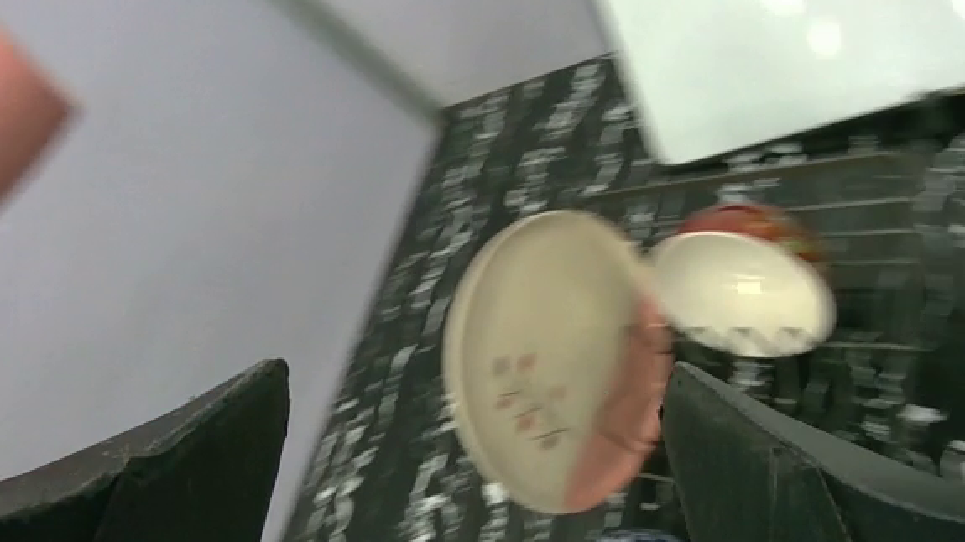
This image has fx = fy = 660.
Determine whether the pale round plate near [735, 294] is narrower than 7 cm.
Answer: No
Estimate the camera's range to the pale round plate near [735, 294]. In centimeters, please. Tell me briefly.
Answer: 43.0 cm from the camera.
